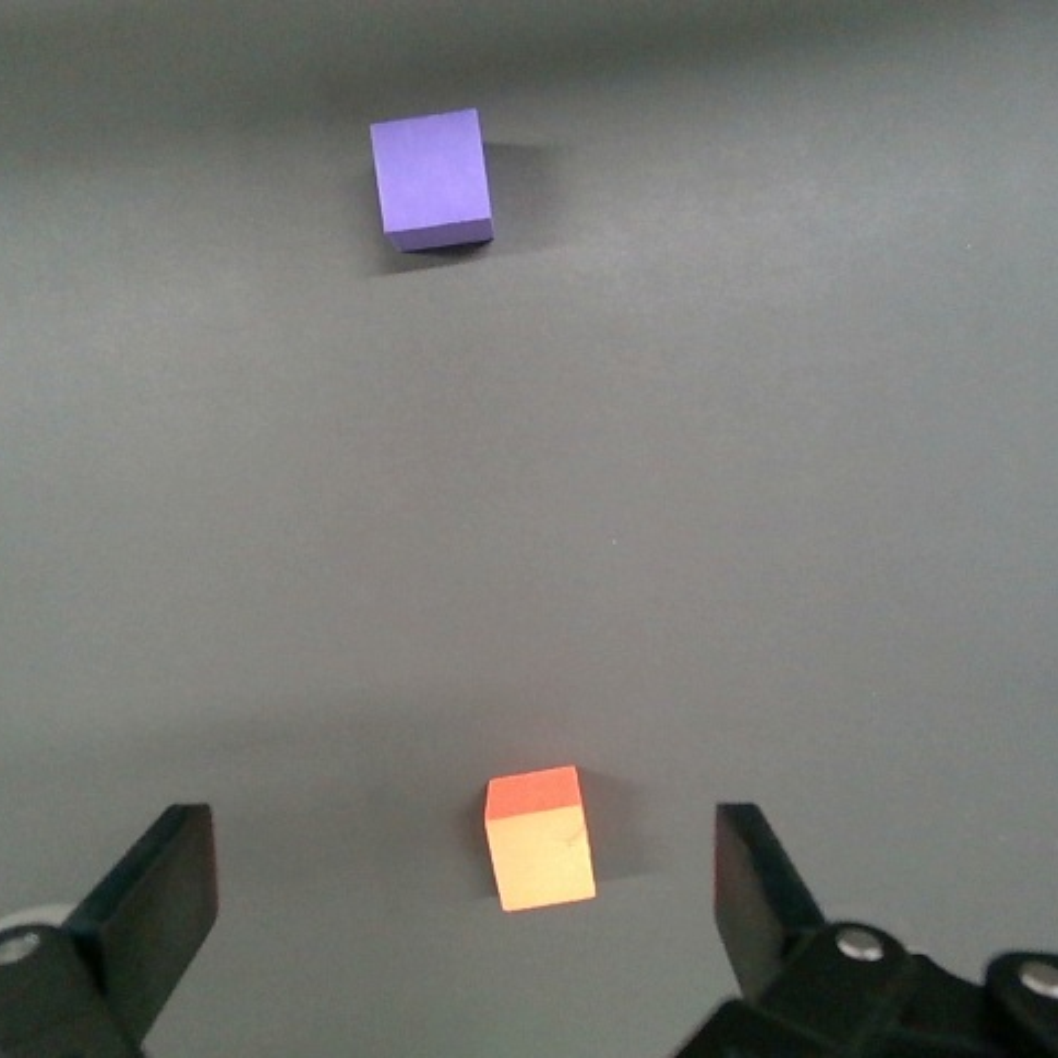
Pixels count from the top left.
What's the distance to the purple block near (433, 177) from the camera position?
Around 48 centimetres.
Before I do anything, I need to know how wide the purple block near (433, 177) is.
Something like 6 centimetres.
